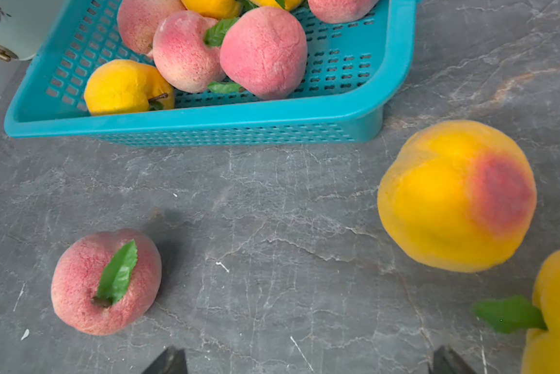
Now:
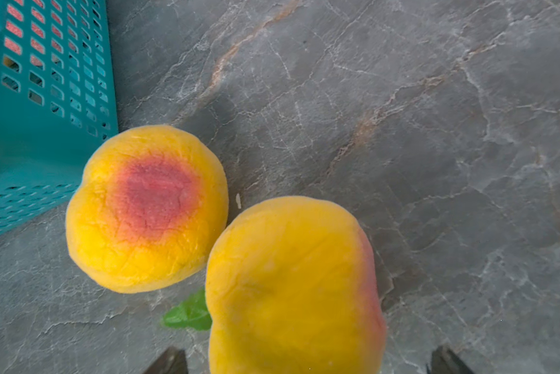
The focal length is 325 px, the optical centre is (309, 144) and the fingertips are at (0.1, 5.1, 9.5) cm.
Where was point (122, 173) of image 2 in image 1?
[482, 161]
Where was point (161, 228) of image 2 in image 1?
[503, 225]
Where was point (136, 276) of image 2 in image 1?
[445, 252]
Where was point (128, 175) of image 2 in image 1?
[486, 165]
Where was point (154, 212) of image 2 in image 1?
[502, 209]
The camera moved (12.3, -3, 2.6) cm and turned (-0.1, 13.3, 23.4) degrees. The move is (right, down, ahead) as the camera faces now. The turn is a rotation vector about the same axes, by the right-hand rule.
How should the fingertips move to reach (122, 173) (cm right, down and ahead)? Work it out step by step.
In image 1: (482, 161)
Lens distortion: small
Without the rotation = (482, 161) rotated by (0.1, -13.3, -23.4) degrees = (389, 109)
Parallax in x = 389 - 122 = 267 px
Pixels from centre = 389 - 309 = 80 px
Depth = (focal length · move right - pixels from centre · move ahead) / parallax = (325 · 12.3 - 80 · 2.6) / 267 = (3997.5 - 208) / 267 = 3789.5 / 267 = 14.2 cm
Right of the camera = (x - centre x) · depth / focal length = (122 - 309) · 14.2 / 325 = -8.2 cm
Down from the camera = (y - centre y) · depth / focal length = (173 - 144) · 14.2 / 325 = 1.3 cm
From the fingertips = (right, down, depth) - fingertips = (-8.2, 1.3, 14.2) - (0.1, 5.1, 9.5) = (-8.3, -3.8, 4.7) cm
Would the fingertips close on that exact spot? no
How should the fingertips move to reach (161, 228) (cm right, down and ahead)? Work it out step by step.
In image 1: (503, 225)
Lens distortion: small
Without the rotation = (503, 225) rotated by (0.1, -13.3, -23.4) degrees = (427, 155)
Parallax in x = 427 - 161 = 266 px
Pixels from centre = 427 - 309 = 118 px
Depth = (focal length · move right - pixels from centre · move ahead) / parallax = (325 · 12.3 - 118 · 2.6) / 266 = (3997.5 - 306.8) / 266 = 3690.7 / 266 = 13.9 cm
Right of the camera ≈ -6.3 cm
Down from the camera ≈ 3.4 cm
From the fingertips = (right, down, depth) - fingertips = (-6.3, 3.4, 13.9) - (0.1, 5.1, 9.5) = (-6.4, -1.7, 4.4) cm
Would the fingertips close on that exact spot? no
